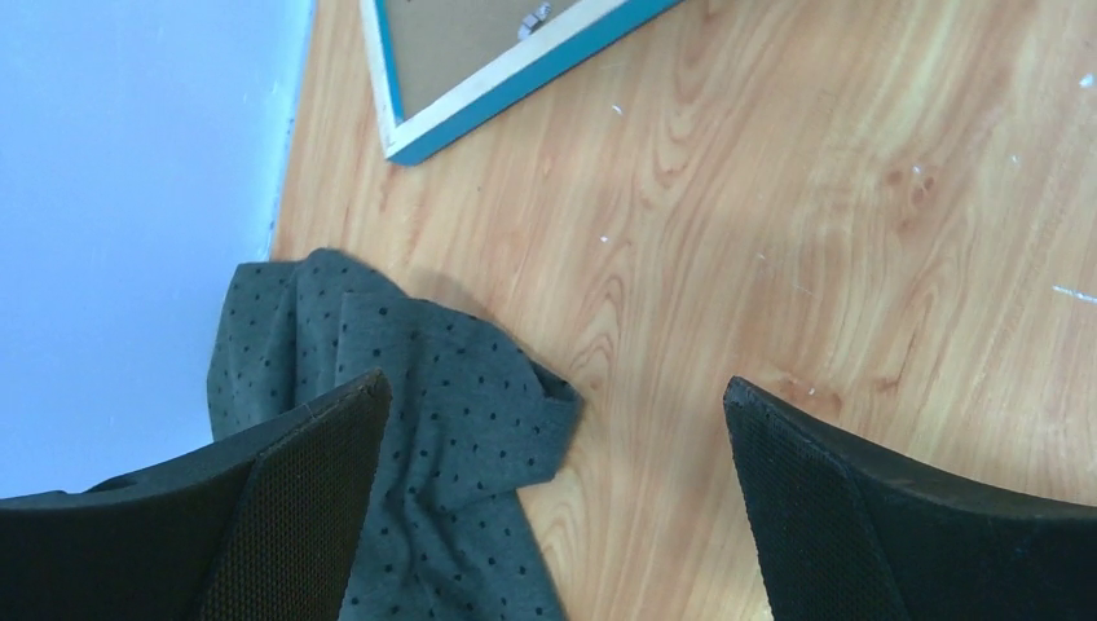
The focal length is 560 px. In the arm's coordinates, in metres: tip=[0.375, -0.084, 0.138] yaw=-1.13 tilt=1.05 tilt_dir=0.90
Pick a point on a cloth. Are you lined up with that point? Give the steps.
Cloth: pixel (321, 322)
Spot straight below the gripper: (728, 366)
Gap right in the image ≈ -0.254 m
Gap up in the image ≈ 0.015 m
Image right, in the arm's axes = (cos(yaw), sin(yaw)) = (cos(-1.13), sin(-1.13)) = (0.427, -0.904)
Image up, in the arm's axes = (-sin(yaw), cos(yaw)) = (0.904, 0.427)
Move = gap right × image right + gap up × image up = -0.254 × (0.427, -0.904) + 0.015 × (0.904, 0.427) = (-0.095, 0.236) m
Target = tip + move = (0.375, -0.084) + (-0.095, 0.236) = (0.280, 0.152) m
Distance to move = √((-0.095)² + 0.236²) = 0.254 m
Lined up (within 0.02 m)? 0.254 ≥ 0.02, so no
